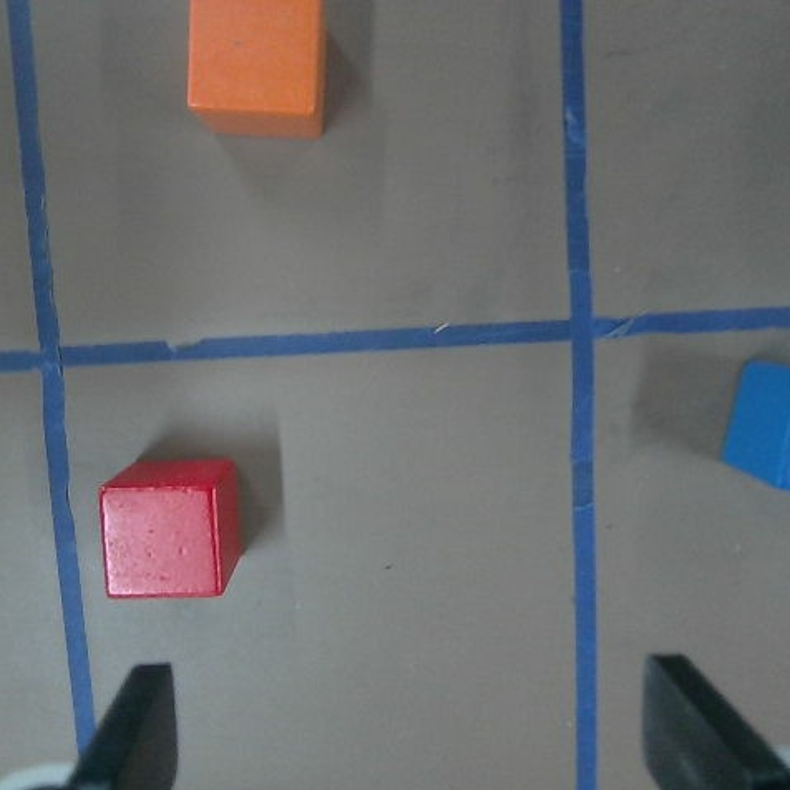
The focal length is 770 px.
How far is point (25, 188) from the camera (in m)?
0.349
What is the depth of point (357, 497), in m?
0.364
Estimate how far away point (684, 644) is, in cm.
36.9
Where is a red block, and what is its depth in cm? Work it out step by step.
Pixel: (168, 513)
Endpoints: (168, 462), (173, 597)
Size in pixels = √((173 - 168)² + (597 - 462)²) = 135 px
Physical size ≈ 5.9 cm
Depth = focal length × physical size / size in pixels = 770 × 5.9 / 135 = 33.7 cm
